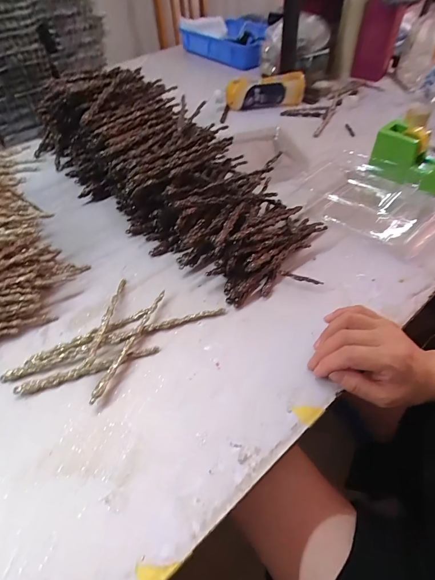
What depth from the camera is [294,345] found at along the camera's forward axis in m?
0.39

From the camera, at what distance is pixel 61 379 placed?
0.37 m

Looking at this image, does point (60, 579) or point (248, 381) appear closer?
point (60, 579)

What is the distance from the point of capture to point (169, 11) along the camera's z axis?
1.56 metres

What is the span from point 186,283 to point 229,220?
0.335 ft

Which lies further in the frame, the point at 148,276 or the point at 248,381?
the point at 148,276

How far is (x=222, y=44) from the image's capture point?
931 mm

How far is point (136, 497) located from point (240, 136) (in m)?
0.69

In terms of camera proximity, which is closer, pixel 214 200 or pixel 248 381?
pixel 248 381

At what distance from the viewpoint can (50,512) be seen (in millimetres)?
288

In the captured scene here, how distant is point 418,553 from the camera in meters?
0.42

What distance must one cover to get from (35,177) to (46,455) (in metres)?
0.53

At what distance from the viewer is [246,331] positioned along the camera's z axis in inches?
15.74

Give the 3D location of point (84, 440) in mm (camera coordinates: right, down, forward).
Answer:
(-130, 147, 324)

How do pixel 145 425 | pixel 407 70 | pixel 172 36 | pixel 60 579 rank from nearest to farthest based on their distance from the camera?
pixel 60 579, pixel 145 425, pixel 407 70, pixel 172 36

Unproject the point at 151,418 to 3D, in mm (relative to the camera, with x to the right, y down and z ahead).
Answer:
(-67, 130, 336)

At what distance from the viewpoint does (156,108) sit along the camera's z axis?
1.778 feet

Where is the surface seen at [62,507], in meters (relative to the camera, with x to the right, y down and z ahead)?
(-0.135, 0.190, 0.289)

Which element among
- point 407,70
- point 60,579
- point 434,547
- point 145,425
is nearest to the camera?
point 60,579

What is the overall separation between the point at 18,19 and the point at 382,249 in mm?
759

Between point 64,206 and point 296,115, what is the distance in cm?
57.5

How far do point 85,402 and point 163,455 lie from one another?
10.4 cm

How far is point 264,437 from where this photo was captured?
0.32 m
